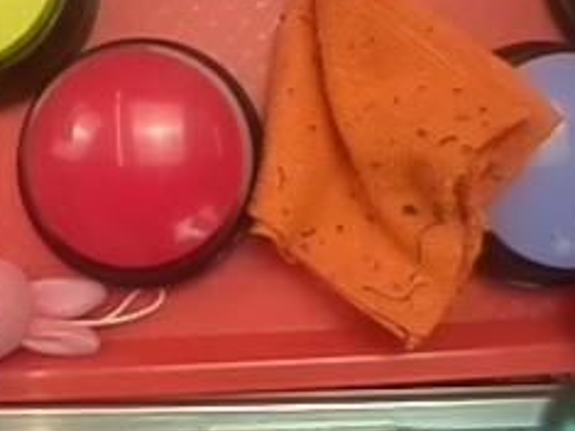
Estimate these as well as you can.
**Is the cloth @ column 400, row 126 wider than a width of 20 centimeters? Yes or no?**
No.

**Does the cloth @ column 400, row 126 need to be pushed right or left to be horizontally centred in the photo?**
left

